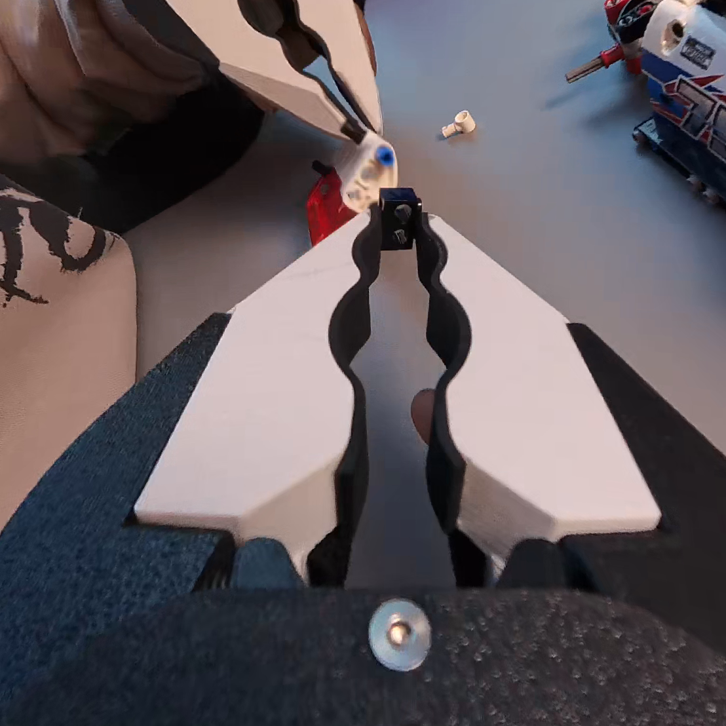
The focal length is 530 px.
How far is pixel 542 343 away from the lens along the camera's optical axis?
0.290 feet

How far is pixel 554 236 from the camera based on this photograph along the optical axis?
0.628 feet

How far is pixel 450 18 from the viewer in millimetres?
287

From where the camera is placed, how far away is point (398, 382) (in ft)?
0.68

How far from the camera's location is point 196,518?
0.07 metres

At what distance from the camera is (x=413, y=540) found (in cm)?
18.3

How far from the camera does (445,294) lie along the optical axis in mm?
100

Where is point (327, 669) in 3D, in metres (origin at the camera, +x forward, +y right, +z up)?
(0.054, -0.003, -0.026)

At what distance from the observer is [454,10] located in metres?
0.29

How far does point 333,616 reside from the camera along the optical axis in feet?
0.19
